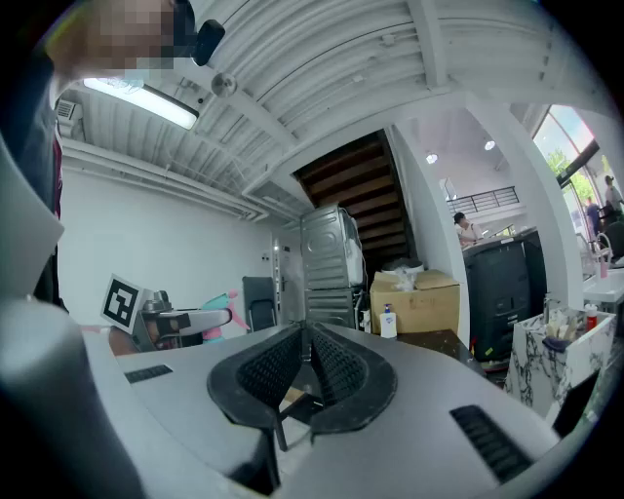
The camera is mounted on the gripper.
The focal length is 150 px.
Q: How far into the scene is the spot at (296,277), counting from the camera in m? Answer in a sentence.
A: The spot at (296,277) sits 3.32 m from the camera.
Q: How far into the scene is the spot at (243,267), counting from the camera in m? Answer in a sentence.
A: The spot at (243,267) sits 2.45 m from the camera.
Q: How far into the scene is the spot at (277,286), counting from the camera in m? Answer in a sentence.
A: The spot at (277,286) sits 2.90 m from the camera.
Q: How far into the scene is the spot at (217,302), counting from the camera in m? Answer in a sentence.
A: The spot at (217,302) sits 0.21 m from the camera.
Q: How far into the scene is the spot at (382,138), counting from the camera in m? Answer in a sentence.
A: The spot at (382,138) sits 1.36 m from the camera.
